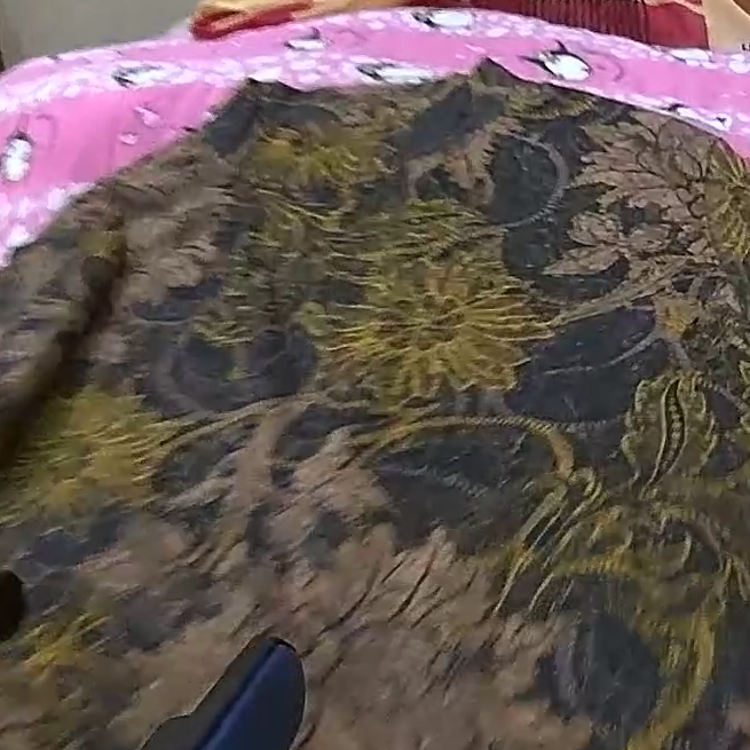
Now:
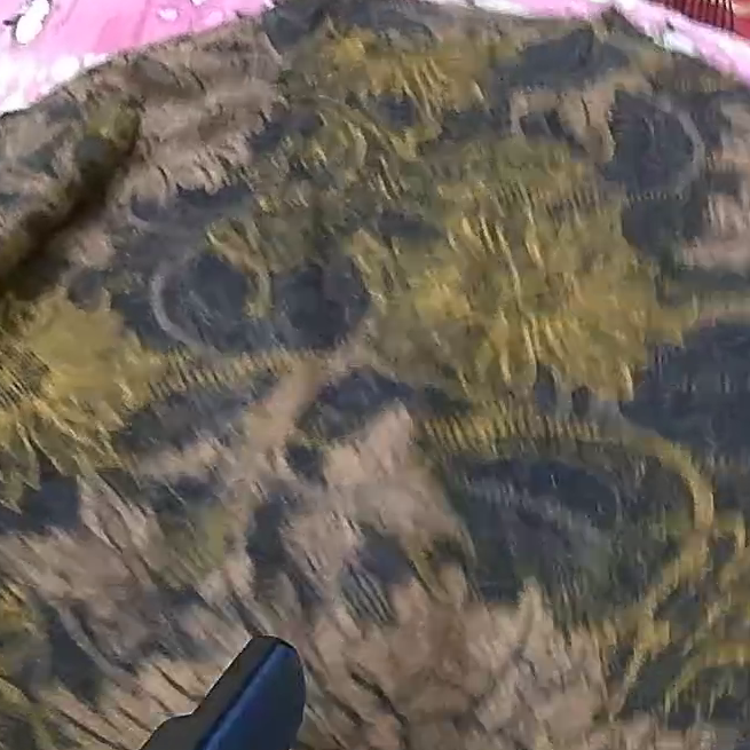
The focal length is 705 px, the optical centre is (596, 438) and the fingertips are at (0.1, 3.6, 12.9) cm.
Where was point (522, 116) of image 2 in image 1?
[417, 177]
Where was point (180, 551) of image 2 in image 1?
[204, 547]
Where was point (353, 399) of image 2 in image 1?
[311, 427]
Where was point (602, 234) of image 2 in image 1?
[485, 263]
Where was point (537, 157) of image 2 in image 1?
[430, 211]
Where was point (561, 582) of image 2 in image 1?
[458, 526]
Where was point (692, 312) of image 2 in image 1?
[560, 311]
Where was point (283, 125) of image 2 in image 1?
[236, 222]
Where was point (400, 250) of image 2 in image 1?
[335, 309]
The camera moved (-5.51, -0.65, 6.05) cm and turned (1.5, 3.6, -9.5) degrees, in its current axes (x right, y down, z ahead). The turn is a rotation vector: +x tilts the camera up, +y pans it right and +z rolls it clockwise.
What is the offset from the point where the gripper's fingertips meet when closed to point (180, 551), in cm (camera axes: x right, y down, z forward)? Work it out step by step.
Same point in image 1: (204, 547)
Lens distortion: too large to triangulate
Estimated depth ≈ 13.7 cm
Right of the camera ≈ -9.3 cm
Down from the camera ≈ 2.5 cm
From the fingertips = (right, down, depth) − fingertips = (-9.3, 2.5, 13.7) − (0.1, 3.6, 12.9) = (-9.4, -1.1, 0.8) cm
Would closing now pinch that exact spot? no
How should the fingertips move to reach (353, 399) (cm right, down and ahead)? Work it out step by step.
Same point in image 1: (311, 427)
Lens distortion: too large to triangulate
Estimated depth ≈ 17.8 cm
Right of the camera ≈ -6.4 cm
Down from the camera ≈ -1.0 cm
From the fingertips = (right, down, depth) − fingertips = (-6.4, -1.0, 17.8) − (0.1, 3.6, 12.9) = (-6.5, -4.6, 4.9) cm
Would closing now pinch that exact spot? no
